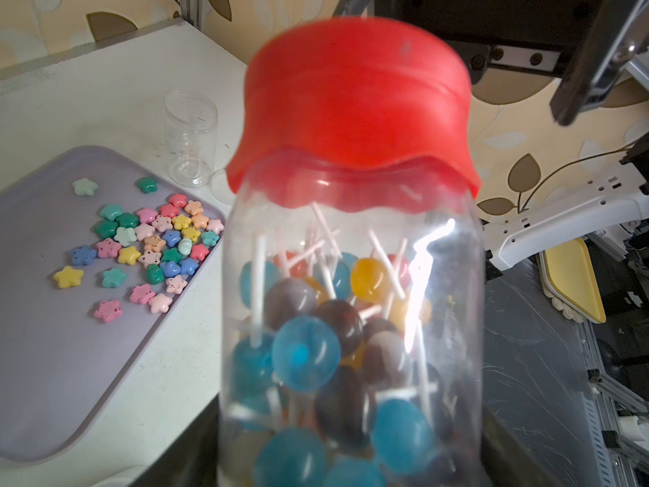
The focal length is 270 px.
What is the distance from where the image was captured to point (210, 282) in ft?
1.283

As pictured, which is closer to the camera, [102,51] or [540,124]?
[102,51]

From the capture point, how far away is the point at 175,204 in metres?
0.413

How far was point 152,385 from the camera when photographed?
1.036 feet

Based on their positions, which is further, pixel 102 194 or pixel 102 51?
pixel 102 51

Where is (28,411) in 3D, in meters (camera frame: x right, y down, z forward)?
(-0.270, 0.144, 0.274)

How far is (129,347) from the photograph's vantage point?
12.71 inches

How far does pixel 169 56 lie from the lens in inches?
22.45

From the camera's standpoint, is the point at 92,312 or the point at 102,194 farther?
the point at 102,194

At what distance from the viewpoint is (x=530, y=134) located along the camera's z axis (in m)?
0.570

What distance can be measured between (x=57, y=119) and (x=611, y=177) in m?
0.757

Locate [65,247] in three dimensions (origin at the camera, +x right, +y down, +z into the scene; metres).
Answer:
(-0.302, 0.004, 0.347)

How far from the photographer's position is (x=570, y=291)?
0.674 metres

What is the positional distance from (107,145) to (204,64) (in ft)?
0.927

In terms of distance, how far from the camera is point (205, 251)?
0.397m

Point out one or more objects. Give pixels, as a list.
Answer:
- empty clear jar (190, 139)
- lavender tray (22, 337)

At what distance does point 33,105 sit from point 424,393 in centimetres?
59.7
